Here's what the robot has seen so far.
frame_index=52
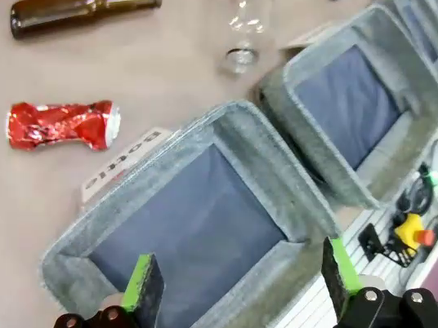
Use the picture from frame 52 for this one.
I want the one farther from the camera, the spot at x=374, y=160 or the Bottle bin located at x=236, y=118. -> The spot at x=374, y=160.
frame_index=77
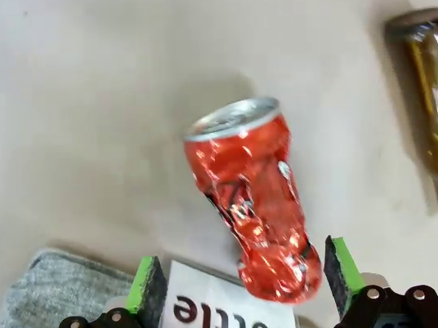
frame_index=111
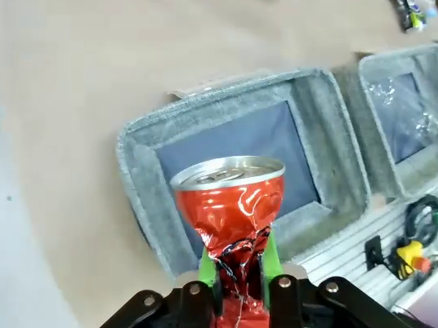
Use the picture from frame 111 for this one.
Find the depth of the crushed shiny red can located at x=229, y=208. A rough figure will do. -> 124 mm.
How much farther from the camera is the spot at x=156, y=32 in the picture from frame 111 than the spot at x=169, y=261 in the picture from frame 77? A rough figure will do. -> 179 mm.
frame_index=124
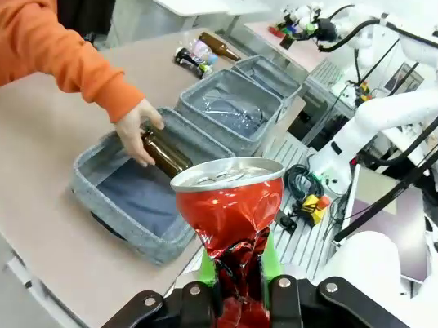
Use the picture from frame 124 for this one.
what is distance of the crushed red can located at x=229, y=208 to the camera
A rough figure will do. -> 122 mm.
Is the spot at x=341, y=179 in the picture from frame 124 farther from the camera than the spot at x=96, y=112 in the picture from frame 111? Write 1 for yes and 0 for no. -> 1
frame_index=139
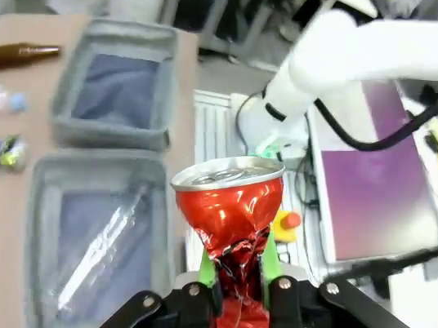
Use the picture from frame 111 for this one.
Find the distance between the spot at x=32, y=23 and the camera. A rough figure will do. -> 323 mm.
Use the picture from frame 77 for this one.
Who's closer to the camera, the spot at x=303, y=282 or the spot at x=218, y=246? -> The spot at x=303, y=282.
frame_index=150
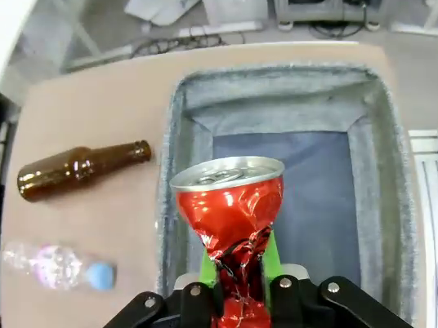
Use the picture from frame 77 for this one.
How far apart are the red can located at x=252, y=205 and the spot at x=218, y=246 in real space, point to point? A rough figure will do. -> 71 mm.
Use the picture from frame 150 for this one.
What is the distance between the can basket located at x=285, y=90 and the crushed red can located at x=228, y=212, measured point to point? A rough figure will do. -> 217 mm.
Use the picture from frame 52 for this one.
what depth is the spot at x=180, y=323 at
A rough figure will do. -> 333 mm.
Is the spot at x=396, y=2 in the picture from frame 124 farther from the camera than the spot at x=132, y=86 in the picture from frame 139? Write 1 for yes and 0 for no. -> 1
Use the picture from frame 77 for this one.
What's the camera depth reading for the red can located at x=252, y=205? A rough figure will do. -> 142 mm.
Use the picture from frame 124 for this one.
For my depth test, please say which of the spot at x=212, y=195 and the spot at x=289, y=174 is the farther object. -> The spot at x=289, y=174.
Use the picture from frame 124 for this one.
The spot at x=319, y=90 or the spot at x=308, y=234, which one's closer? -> The spot at x=308, y=234.
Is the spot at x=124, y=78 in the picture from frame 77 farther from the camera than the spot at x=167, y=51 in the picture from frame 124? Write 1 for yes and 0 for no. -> 0
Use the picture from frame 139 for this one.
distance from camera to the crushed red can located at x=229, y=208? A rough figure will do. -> 118 mm.
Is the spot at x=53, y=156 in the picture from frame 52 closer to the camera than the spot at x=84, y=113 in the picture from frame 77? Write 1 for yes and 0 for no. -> 0
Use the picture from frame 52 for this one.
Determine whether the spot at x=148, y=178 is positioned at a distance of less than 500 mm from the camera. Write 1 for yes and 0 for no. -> 1
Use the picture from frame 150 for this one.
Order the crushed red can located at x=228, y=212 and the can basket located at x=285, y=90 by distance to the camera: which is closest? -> The crushed red can.
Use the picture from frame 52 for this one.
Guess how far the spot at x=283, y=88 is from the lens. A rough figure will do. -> 327 mm.
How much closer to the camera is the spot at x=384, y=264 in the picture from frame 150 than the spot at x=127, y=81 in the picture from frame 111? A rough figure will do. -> 103 mm.
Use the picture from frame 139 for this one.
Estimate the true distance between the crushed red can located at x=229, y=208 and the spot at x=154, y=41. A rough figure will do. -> 610 mm.
